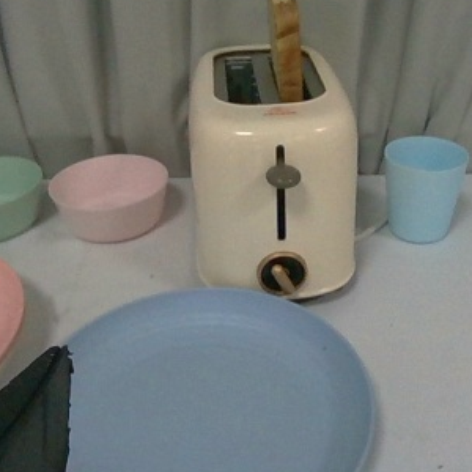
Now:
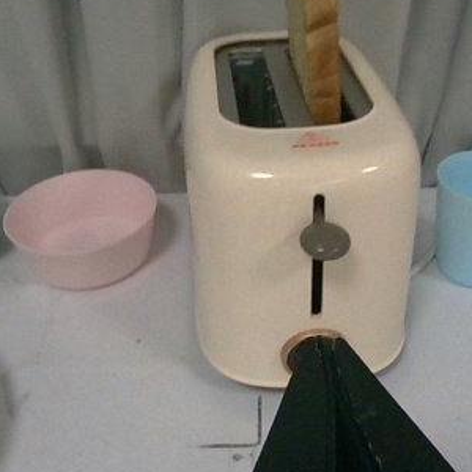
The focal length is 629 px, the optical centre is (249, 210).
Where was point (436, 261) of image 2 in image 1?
[388, 226]
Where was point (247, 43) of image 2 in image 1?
[239, 52]
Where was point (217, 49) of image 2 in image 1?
[216, 56]
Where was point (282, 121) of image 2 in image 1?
[259, 101]
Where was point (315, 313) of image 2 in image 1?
[281, 238]
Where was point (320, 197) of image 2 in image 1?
[281, 147]
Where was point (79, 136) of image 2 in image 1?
[108, 128]
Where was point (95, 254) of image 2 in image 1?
[120, 211]
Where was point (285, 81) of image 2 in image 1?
[265, 77]
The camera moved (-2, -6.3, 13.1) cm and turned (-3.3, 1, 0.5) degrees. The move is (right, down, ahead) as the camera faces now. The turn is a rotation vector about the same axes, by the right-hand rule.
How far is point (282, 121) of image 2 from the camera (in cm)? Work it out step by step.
Match in image 1: (259, 101)
Lens distortion: small
Corrected for the turn = (259, 101) rotated by (3.3, -1, -0.5) degrees = (247, 63)
Parallax in y = 63 - 121 = -58 px
Pixels from centre = 63 - 210 = -147 px
Depth = (focal length × move down - pixels from centre × move ahead) / parallax = (629 × (-6.3) - (-147) × 13.1) / (-58) = (-3962.7 - (-1925.7)) / (-58) = -2037 / (-58) = 35.1 cm
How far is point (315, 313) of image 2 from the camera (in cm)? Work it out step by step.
Match in image 1: (281, 238)
Lens distortion: small
Corrected for the turn = (281, 238) rotated by (3.3, -1, -0.5) degrees = (270, 202)
Parallax in y = 202 - 313 = -111 px
Pixels from centre = 202 - 210 = -8 px
Depth = (focal length × move down - pixels from centre × move ahead) / parallax = (629 × (-6.3) - (-8) × 13.1) / (-111) = (-3962.7 - (-104.8)) / (-111) = -3857.9 / (-111) = 34.8 cm
